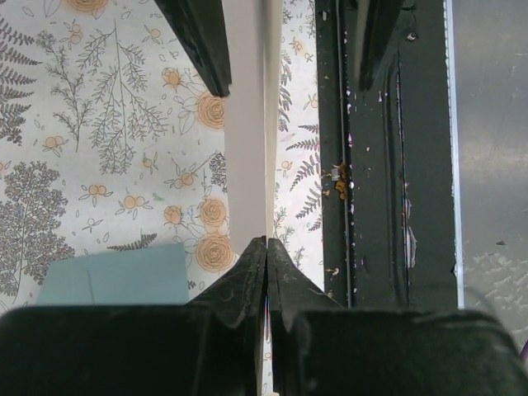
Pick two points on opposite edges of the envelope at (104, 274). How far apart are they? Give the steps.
Physical size ≈ 13.2 cm
Edge pixels: (46, 275), (185, 273)
Size in the image = √((185 − 46)² + (275 − 273)²) = 139 px
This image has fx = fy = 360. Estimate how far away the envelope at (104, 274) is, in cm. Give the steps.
Depth = focal length × physical size / size in the image = 360 × 13.2 / 139 = 34.2 cm
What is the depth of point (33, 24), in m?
0.34
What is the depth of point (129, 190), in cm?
35.3
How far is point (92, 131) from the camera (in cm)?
34.9
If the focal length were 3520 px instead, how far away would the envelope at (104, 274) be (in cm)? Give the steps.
Depth = focal length × physical size / size in the image = 3520 × 13.2 / 139 = 334.3 cm
